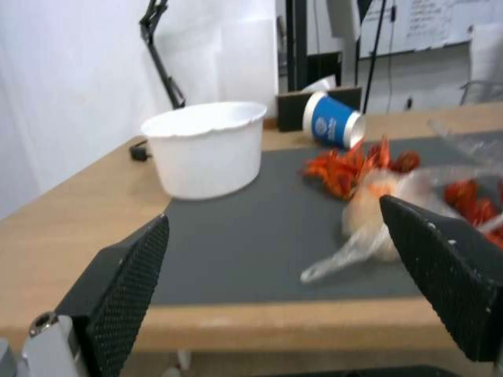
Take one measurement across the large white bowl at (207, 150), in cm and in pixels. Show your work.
Actual size ≈ 18.0 cm
Opposite edges: (154, 158), (260, 143)
Size in the image = √((260 − 154)² + (158 − 143)²) = 107 px
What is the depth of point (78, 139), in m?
0.883
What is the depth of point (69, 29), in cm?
77.4
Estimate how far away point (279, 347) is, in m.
0.222
